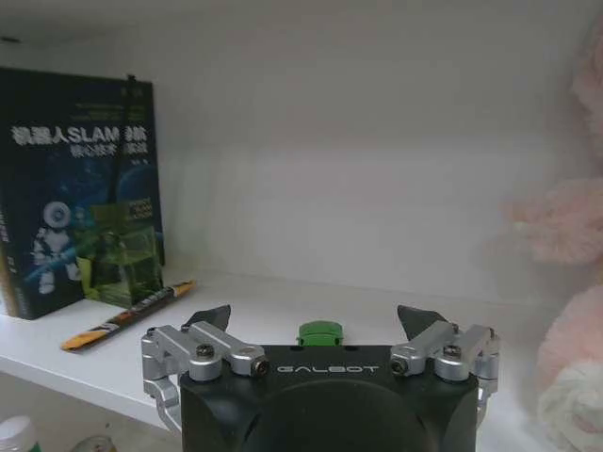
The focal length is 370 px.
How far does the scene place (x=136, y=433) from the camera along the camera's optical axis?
2.027 ft

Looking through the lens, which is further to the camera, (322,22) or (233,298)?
(233,298)

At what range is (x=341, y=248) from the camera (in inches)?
16.77

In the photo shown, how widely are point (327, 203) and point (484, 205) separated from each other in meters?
0.160

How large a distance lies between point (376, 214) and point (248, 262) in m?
0.182

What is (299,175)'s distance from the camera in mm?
424

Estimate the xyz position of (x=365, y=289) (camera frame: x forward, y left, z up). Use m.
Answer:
(0.423, -0.077, -0.069)

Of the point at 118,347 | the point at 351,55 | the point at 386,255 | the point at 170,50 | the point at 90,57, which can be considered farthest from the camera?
the point at 90,57

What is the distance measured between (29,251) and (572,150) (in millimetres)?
530

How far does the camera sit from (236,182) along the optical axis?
461 mm

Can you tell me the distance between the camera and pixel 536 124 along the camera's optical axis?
1.049 feet

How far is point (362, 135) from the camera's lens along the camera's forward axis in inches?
15.11

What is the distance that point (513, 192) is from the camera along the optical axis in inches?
13.39

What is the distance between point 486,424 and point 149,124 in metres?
0.477

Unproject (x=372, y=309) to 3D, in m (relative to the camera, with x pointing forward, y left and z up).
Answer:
(0.377, -0.076, -0.082)

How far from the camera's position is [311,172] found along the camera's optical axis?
0.418m

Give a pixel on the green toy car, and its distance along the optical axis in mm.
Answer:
[319,331], 291 mm
